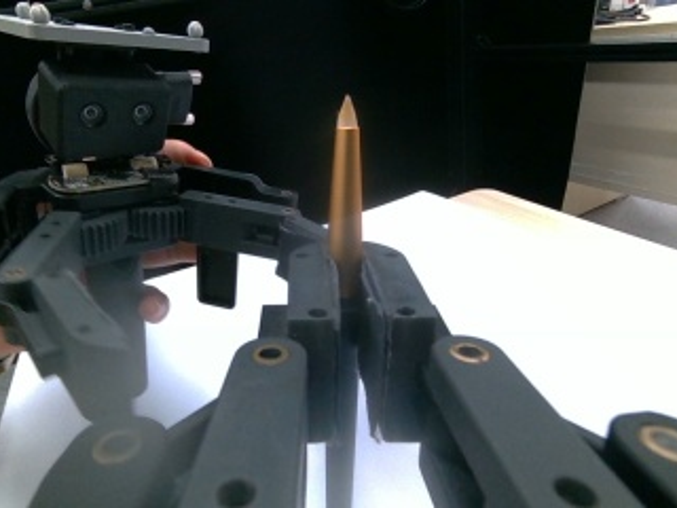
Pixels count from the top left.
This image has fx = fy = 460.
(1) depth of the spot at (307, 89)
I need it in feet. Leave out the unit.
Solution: 4.3
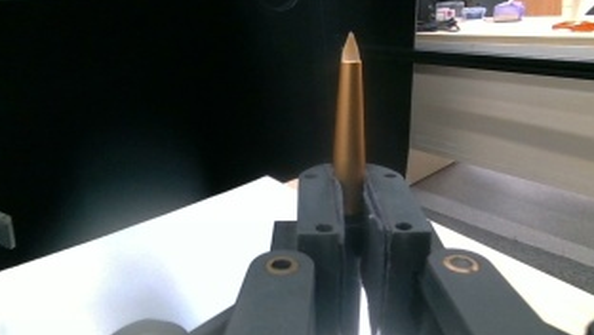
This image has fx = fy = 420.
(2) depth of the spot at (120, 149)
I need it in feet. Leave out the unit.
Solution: 4.2
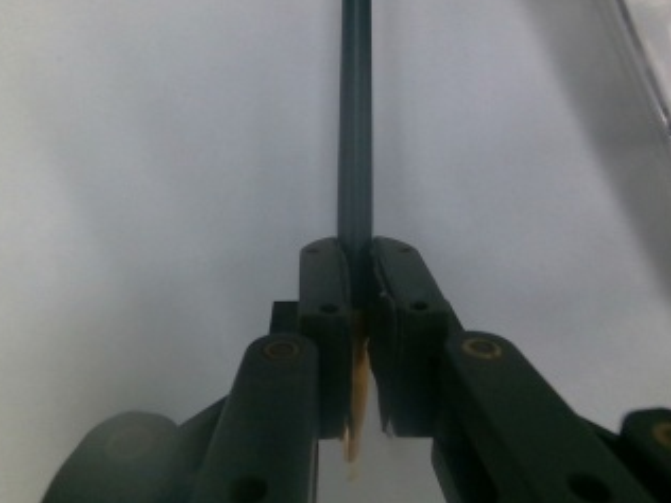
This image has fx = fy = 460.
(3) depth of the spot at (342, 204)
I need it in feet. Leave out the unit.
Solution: 0.3
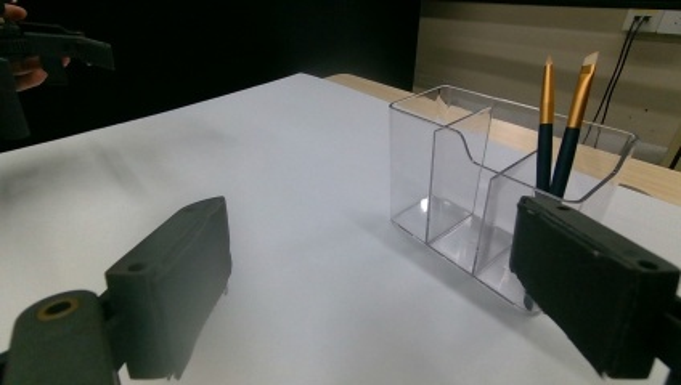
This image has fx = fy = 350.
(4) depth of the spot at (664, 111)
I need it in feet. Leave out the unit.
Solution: 3.6
